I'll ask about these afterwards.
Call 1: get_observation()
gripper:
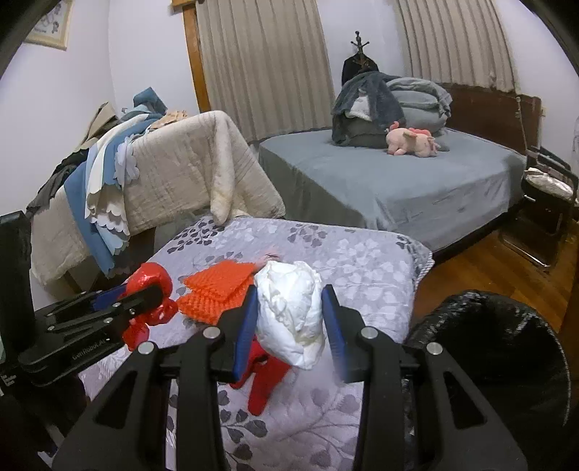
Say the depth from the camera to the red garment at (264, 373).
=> 8.8 in
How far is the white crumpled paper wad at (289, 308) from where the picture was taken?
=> 4.6 in
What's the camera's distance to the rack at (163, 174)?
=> 21.1 in
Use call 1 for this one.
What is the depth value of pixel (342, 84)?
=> 89.7 in
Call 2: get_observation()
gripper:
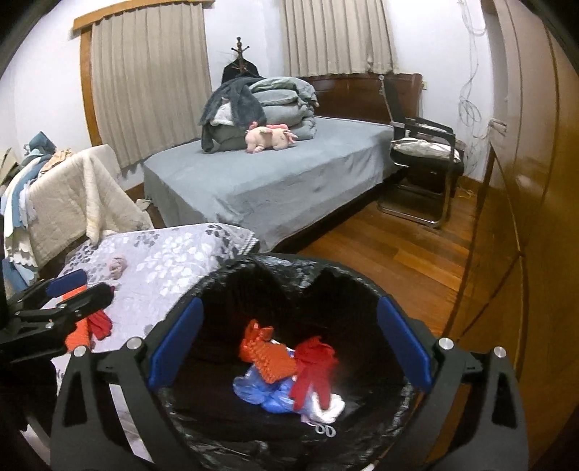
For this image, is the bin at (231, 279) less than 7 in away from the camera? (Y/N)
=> N
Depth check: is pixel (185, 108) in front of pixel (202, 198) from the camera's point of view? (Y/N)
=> N
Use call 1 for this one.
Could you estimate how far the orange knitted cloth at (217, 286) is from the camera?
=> 11.3 in
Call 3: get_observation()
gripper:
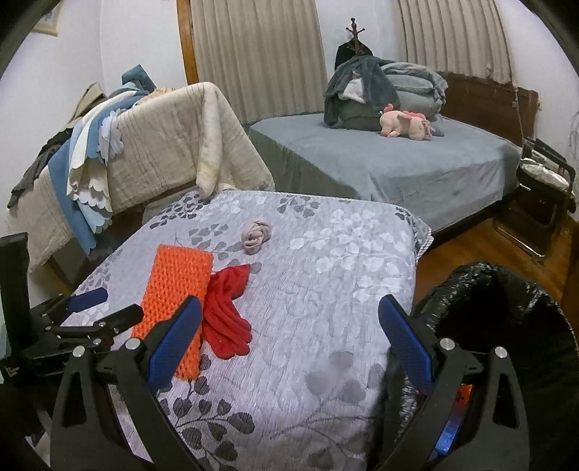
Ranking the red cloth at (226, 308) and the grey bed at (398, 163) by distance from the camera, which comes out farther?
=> the grey bed
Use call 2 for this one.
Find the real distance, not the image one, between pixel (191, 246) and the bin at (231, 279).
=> 6.7 in
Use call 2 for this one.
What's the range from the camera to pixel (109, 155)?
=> 53.4 in
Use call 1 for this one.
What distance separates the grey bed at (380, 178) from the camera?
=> 30.0 in
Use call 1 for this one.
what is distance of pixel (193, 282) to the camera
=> 11.0 in
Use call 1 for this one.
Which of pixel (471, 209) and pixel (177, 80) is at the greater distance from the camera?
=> pixel (177, 80)
